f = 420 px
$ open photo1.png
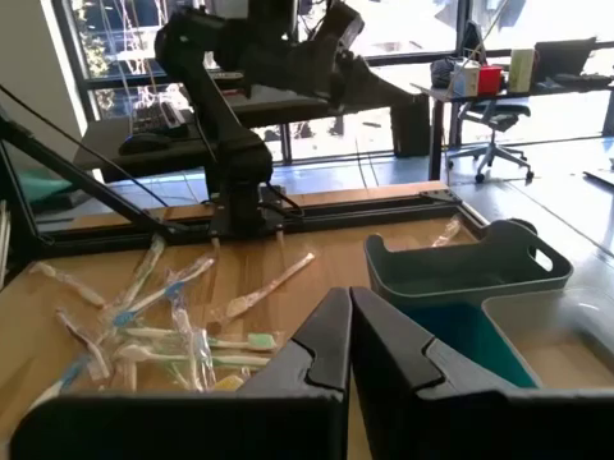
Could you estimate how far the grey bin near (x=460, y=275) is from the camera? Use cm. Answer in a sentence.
In this image, the depth of the grey bin near (x=460, y=275) is roughly 54.2 cm.

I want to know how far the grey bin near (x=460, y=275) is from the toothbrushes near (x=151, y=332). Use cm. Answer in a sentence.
The 3D distance between the grey bin near (x=460, y=275) and the toothbrushes near (x=151, y=332) comes to 39.0 cm.

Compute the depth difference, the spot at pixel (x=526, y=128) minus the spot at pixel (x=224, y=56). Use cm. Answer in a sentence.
In this image, the spot at pixel (x=526, y=128) is behind the spot at pixel (x=224, y=56) by roughly 324.7 cm.

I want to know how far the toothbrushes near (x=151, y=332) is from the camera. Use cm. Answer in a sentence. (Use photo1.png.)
The distance between the camera and the toothbrushes near (x=151, y=332) comes out to 47.5 cm.

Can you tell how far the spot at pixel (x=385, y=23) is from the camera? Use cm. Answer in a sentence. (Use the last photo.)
The image puts the spot at pixel (x=385, y=23) at a depth of 333.9 cm.

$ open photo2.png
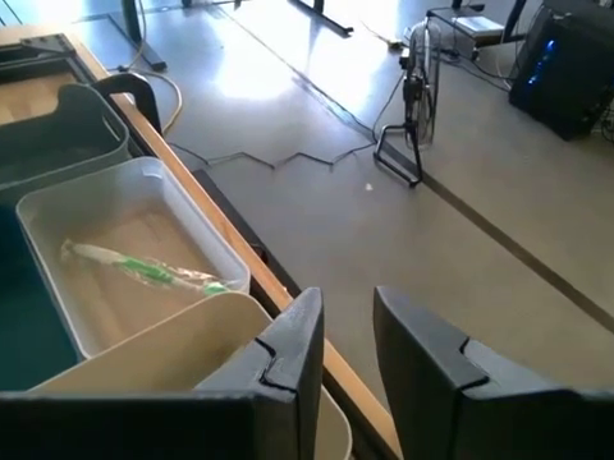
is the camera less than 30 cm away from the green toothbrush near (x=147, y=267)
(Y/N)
N

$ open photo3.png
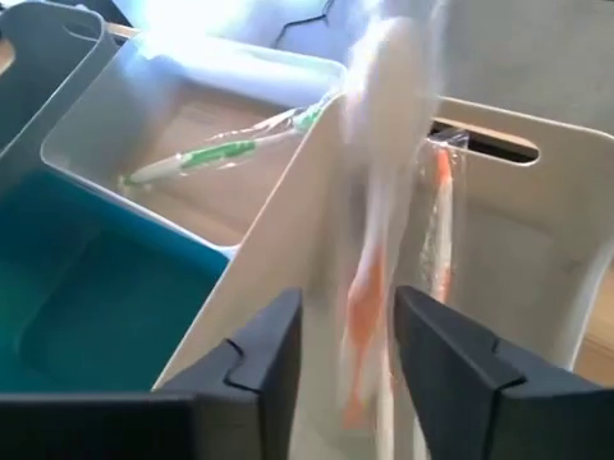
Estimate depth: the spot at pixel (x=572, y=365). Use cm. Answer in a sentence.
The distance between the camera and the spot at pixel (x=572, y=365) comes out to 14.6 cm.

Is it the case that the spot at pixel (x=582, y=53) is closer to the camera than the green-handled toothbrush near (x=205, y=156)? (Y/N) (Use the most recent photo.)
N

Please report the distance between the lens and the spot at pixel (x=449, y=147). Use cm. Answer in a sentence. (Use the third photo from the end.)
The range from the camera to the spot at pixel (x=449, y=147) is 368.7 cm.

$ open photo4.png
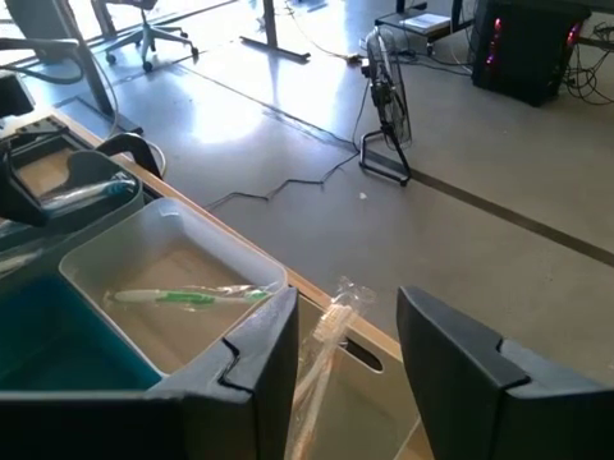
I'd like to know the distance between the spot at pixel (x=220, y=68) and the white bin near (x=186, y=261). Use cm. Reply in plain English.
Straight-line distance, the spot at pixel (x=220, y=68) to the white bin near (x=186, y=261): 291.5 cm.

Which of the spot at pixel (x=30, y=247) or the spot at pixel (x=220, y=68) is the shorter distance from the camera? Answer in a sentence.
Checking the spot at pixel (x=30, y=247) against the spot at pixel (x=220, y=68), the one with less depth is the spot at pixel (x=30, y=247).

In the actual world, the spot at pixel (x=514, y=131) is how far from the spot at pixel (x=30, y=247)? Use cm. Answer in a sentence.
The estimated distance from the spot at pixel (x=30, y=247) to the spot at pixel (x=514, y=131) is 233.5 cm.

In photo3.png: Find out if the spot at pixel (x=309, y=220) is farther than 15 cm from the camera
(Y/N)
Y

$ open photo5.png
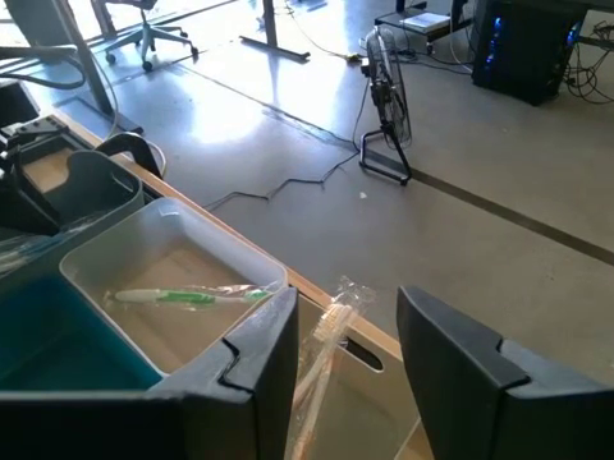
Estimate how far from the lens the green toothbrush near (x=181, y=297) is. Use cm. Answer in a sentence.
Looking through the camera, the green toothbrush near (x=181, y=297) is about 39.2 cm away.

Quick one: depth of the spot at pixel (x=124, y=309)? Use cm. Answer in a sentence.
From the viewpoint of this photo, the spot at pixel (x=124, y=309) is 40.8 cm away.

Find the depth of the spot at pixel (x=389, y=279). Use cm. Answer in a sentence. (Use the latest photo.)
From where the picture was taken, the spot at pixel (x=389, y=279) is about 152.4 cm away.

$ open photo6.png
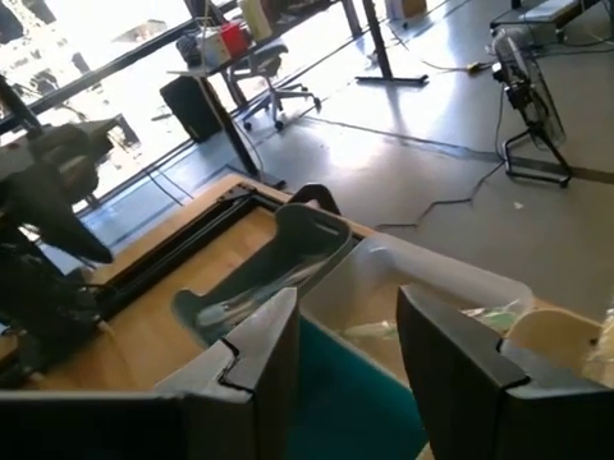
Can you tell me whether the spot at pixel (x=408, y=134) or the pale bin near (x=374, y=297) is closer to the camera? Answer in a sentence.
Comparing the spot at pixel (x=408, y=134) and the pale bin near (x=374, y=297), the smaller distance from the camera belongs to the pale bin near (x=374, y=297).

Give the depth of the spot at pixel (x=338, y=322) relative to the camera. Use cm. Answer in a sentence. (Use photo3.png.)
The spot at pixel (x=338, y=322) has a depth from the camera of 22.9 cm.

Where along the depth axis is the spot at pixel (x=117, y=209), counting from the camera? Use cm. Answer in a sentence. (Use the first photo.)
From the look of it, the spot at pixel (x=117, y=209) is 66.9 cm from the camera.

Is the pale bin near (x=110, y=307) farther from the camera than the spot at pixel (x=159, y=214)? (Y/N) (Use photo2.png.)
N

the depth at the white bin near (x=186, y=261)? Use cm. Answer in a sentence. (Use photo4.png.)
The white bin near (x=186, y=261) has a depth from the camera of 45.3 cm.

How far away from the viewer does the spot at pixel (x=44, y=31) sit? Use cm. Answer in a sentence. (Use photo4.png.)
Along the camera's viewing axis, the spot at pixel (x=44, y=31) is 291.6 cm out.

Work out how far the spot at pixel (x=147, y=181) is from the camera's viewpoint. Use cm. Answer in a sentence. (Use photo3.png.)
The estimated depth of the spot at pixel (x=147, y=181) from the camera is 31.5 cm.

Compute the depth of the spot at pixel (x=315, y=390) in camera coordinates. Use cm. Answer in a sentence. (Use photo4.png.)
The range from the camera to the spot at pixel (x=315, y=390) is 28.6 cm.

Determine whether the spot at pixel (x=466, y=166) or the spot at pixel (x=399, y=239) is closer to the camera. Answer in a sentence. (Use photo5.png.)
In the depth comparison of the spot at pixel (x=466, y=166) and the spot at pixel (x=399, y=239), the closer one is the spot at pixel (x=399, y=239).

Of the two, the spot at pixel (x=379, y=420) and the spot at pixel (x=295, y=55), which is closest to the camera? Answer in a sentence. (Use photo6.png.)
Between the spot at pixel (x=379, y=420) and the spot at pixel (x=295, y=55), the one that comes first in depth is the spot at pixel (x=379, y=420).

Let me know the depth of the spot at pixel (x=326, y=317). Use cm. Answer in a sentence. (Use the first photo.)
Relative to the camera, the spot at pixel (x=326, y=317) sits at a depth of 8.4 cm.

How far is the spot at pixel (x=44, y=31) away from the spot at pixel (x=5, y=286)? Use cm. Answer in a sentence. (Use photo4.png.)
The spot at pixel (x=44, y=31) and the spot at pixel (x=5, y=286) sit about 335.5 cm from each other.

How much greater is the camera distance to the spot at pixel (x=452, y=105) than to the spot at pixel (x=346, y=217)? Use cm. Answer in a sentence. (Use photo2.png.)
Relative to the spot at pixel (x=346, y=217), the spot at pixel (x=452, y=105) is further back by 74.7 cm.

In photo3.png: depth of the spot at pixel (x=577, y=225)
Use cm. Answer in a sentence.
The z-distance from the camera to the spot at pixel (x=577, y=225) is 18.2 cm.

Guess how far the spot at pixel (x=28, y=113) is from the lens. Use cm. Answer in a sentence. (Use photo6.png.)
The spot at pixel (x=28, y=113) sits 138.8 cm from the camera.

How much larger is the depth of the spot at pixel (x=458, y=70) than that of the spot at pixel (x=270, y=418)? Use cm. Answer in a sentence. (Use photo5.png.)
Subtracting the depth of the spot at pixel (x=270, y=418) from that of the spot at pixel (x=458, y=70) gives 275.4 cm.

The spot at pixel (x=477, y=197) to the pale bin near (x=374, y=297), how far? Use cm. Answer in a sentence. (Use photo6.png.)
Taking depth into account, the spot at pixel (x=477, y=197) and the pale bin near (x=374, y=297) are 156.5 cm apart.

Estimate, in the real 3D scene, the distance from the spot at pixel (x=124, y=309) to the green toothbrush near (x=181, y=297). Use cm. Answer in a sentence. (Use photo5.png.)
The 3D distance between the spot at pixel (x=124, y=309) and the green toothbrush near (x=181, y=297) comes to 6.4 cm.

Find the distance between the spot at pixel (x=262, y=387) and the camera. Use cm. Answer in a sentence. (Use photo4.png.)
The range from the camera to the spot at pixel (x=262, y=387) is 6.1 cm.

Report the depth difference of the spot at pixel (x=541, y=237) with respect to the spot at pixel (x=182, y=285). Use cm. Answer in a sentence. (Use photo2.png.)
The depth of the spot at pixel (x=541, y=237) exceeds that of the spot at pixel (x=182, y=285) by 139.4 cm.

